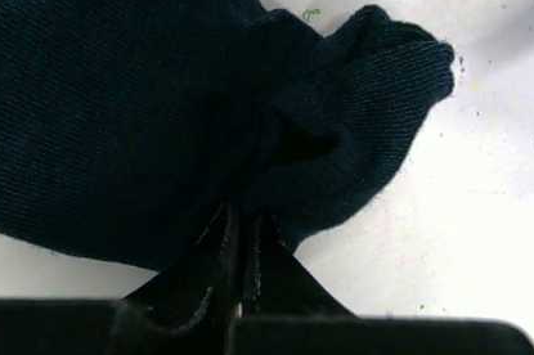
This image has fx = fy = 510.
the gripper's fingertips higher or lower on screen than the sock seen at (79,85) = Lower.
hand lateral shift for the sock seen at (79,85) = Left 3.9 cm.
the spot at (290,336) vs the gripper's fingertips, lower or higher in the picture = Lower.
